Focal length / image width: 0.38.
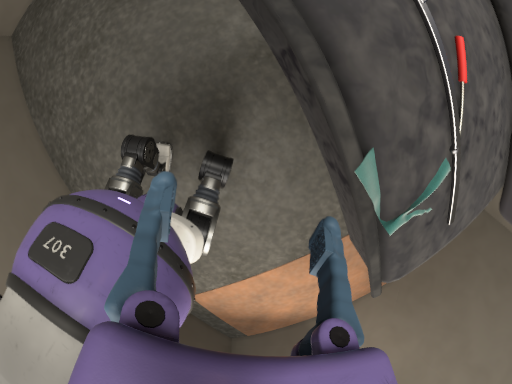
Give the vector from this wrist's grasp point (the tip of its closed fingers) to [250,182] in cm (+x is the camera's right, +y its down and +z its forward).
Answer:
(-2.7, -6.9, 101.5)

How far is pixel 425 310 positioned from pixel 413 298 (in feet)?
0.703

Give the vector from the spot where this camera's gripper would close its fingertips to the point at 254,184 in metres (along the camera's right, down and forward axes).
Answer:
(-0.003, -0.058, 1.022)

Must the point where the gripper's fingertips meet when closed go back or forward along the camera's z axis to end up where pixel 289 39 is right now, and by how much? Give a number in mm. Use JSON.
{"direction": "forward", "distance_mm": 27}

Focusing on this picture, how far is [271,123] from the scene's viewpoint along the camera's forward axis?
3.294ft

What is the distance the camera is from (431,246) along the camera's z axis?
31.3 cm

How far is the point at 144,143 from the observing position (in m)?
0.667

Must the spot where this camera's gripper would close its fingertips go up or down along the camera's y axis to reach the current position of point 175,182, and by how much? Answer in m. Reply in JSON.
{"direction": "up", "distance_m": 0.020}

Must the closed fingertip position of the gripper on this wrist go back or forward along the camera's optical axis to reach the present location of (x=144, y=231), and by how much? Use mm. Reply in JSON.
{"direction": "back", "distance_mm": 59}

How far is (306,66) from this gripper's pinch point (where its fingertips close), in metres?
0.163

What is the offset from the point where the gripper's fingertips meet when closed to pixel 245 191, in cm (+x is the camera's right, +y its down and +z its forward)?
(-5.7, -1.7, 104.0)

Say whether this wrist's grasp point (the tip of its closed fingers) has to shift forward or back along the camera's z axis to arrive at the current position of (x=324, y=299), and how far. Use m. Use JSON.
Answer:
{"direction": "back", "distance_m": 0.053}

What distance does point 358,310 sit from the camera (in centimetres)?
170.8

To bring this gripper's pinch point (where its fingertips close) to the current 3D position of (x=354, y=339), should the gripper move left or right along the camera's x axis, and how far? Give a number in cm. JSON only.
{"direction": "right", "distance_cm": 4.2}

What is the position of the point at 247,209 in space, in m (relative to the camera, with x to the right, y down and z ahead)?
(-0.053, 0.110, 1.231)

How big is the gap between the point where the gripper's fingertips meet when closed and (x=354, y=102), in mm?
185

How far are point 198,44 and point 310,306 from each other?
2.392 metres

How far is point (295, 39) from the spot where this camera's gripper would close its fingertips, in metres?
0.180

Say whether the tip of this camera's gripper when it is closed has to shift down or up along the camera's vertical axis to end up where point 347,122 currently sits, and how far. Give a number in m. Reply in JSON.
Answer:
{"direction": "up", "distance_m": 0.094}

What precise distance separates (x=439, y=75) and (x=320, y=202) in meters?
1.109
